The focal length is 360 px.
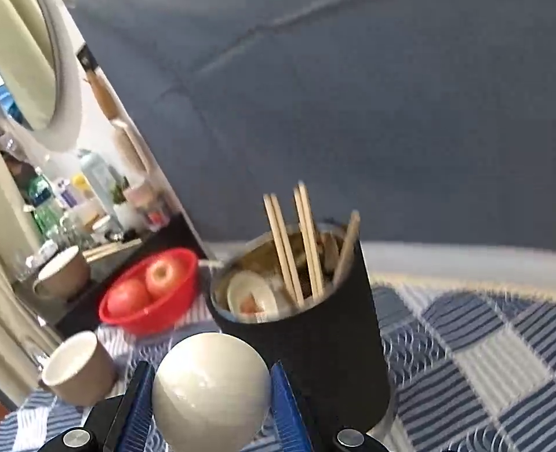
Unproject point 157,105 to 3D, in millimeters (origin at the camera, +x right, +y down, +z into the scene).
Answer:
(-198, -216, 573)

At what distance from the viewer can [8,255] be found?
3.004ft

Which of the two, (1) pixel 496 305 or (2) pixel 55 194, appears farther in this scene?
(2) pixel 55 194

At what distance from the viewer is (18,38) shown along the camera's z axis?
0.877 m

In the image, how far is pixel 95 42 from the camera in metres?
0.551

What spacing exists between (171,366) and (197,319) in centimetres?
40.1

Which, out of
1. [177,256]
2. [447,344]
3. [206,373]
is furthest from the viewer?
[177,256]

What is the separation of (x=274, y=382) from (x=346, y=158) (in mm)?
369

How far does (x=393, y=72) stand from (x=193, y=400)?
360 mm

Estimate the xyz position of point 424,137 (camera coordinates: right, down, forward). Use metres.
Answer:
(0.164, -0.101, 0.366)

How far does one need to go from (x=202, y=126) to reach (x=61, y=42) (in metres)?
0.420

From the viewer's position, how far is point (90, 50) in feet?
1.888

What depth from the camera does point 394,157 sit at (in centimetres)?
40.3

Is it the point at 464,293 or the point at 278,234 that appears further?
the point at 464,293

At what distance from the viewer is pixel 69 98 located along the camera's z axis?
2.284 ft

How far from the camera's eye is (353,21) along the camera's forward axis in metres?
0.329

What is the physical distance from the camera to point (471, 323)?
1.029 ft

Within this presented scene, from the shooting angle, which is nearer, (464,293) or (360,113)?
(464,293)

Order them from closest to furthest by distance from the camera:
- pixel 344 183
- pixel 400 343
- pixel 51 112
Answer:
pixel 400 343
pixel 344 183
pixel 51 112

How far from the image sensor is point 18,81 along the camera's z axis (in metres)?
0.935

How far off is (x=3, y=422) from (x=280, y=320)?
555 millimetres

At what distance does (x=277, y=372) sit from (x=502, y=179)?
0.348 meters

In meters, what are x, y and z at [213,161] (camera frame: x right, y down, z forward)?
(-0.104, -0.108, 0.583)
